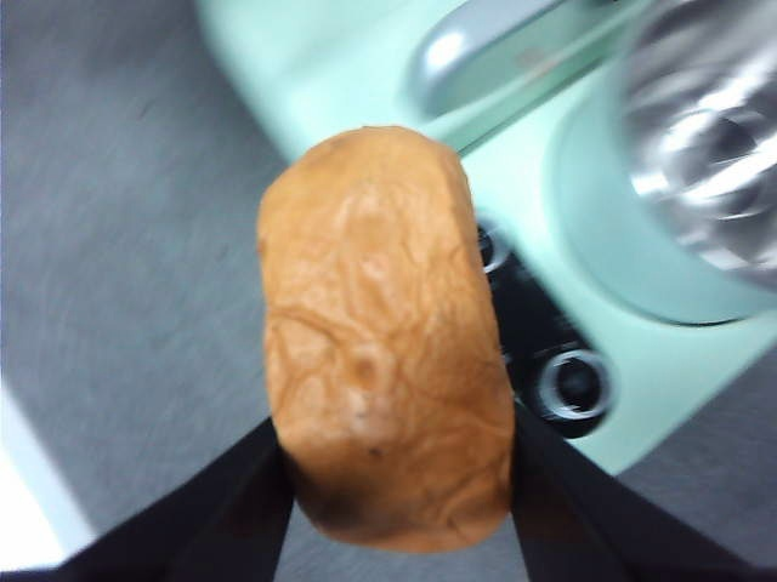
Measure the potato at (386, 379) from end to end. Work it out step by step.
Physical size ≈ 8.6 cm
Opposite edges: (335, 136), (423, 552)
Size in pixels = √((423 − 335)² + (552 − 136)²) = 425 px
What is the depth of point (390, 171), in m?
0.109
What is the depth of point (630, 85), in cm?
21.9
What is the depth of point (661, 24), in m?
0.225
